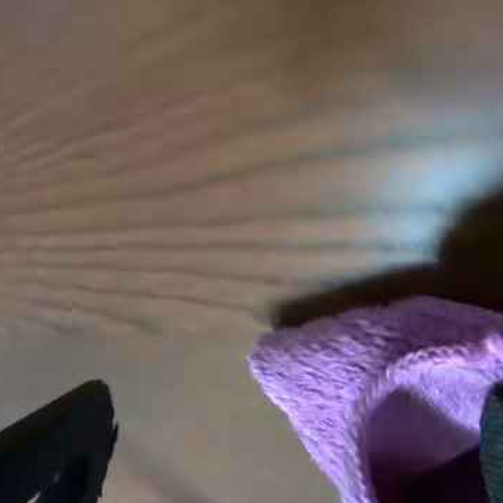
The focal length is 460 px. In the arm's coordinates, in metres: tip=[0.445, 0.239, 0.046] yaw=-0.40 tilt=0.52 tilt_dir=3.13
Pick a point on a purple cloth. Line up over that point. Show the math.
Purple cloth: at (428, 353)
Spot straight below the gripper: (383, 274)
Offset right in the picture ~ 0.019 m
Offset up in the picture ~ 0.003 m
Picture right, in the arm's axes = (cos(yaw), sin(yaw)) = (cos(-0.40), sin(-0.40)) = (0.921, -0.389)
Picture up, in the arm's axes = (-sin(yaw), cos(yaw)) = (0.389, 0.921)
Move = offset right * picture right + offset up * picture up = 0.019 * (0.921, -0.389) + 0.003 * (0.389, 0.921) = (0.019, -0.005) m
New position = tip + move = (0.445, 0.239) + (0.019, -0.005) = (0.464, 0.234) m
Length of the move = sqrt(0.019**2 + (-0.005)**2) = 0.01965 m
Lined up to begin with (within 0.02 m)? 0.01965 < 0.02, so yes
